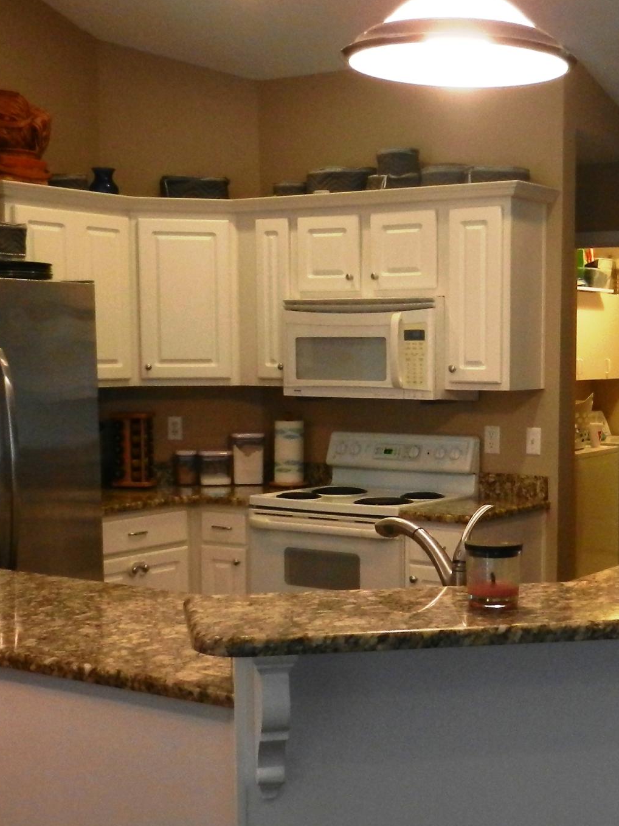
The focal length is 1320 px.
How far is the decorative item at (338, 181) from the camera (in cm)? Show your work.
Edges: (305, 181), (367, 178)
Real size ≈ 26.8 cm
Size in pixels = sqrt((367 - 305)^2 + (181 - 178)^2) = 62 px
Distance from the camera = focal length * real size / size in pixels = 1320 * 26.8 / 62 = 570.6 cm
